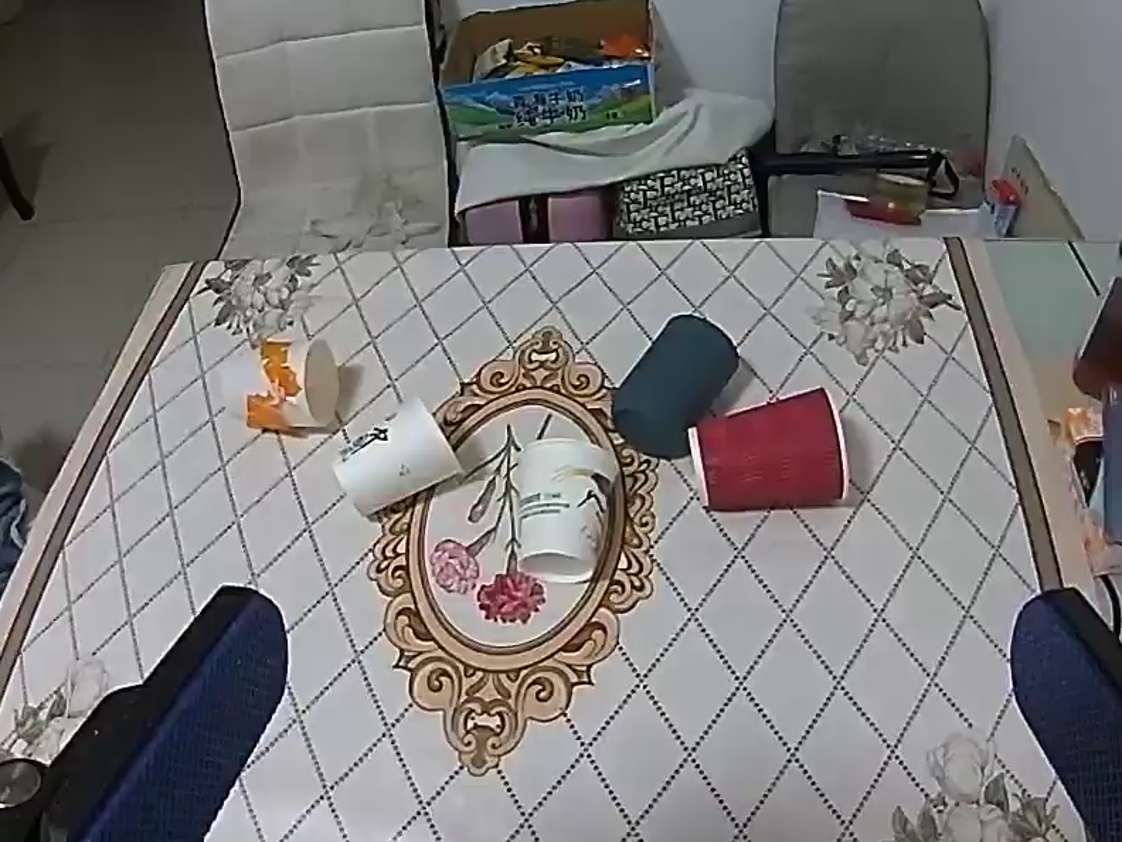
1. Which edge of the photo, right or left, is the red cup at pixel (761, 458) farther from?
Left
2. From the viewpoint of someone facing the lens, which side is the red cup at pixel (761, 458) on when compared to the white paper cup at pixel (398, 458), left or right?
Left
